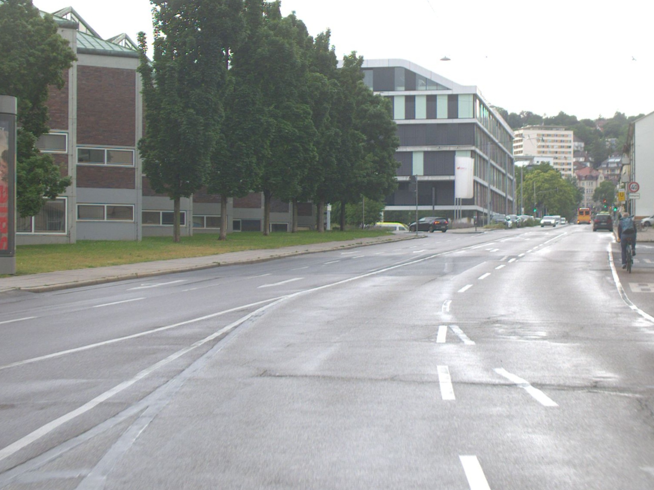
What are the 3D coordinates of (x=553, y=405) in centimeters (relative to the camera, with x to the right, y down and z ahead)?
(183, 129, 1204)

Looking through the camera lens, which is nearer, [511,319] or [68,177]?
[511,319]

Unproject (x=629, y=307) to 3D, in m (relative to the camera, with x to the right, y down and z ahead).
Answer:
(5.03, 1.03, 24.71)

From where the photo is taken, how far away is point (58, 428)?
1092cm

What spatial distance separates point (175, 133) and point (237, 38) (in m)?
5.44

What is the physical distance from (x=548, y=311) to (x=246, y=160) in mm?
56093

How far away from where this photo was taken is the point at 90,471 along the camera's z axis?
29.3ft

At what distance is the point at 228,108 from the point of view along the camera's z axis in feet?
231

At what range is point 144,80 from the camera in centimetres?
7601

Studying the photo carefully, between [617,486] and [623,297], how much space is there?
19246 millimetres

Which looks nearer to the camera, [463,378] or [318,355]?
[463,378]

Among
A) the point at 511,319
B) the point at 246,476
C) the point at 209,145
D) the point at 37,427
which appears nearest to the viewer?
the point at 246,476

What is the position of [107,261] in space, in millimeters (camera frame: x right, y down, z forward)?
(-6770, 507, 45658)

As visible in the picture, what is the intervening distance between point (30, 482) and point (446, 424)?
3.48 m

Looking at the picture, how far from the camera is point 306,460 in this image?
9.40 meters

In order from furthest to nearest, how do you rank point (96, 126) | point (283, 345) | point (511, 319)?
1. point (96, 126)
2. point (511, 319)
3. point (283, 345)

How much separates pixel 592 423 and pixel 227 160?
6879 centimetres

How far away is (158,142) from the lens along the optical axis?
235 ft

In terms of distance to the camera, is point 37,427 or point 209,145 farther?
point 209,145

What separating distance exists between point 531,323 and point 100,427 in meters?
11.1

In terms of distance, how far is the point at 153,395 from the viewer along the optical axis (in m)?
12.9

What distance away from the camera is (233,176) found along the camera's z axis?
79146mm

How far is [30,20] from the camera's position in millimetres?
53849
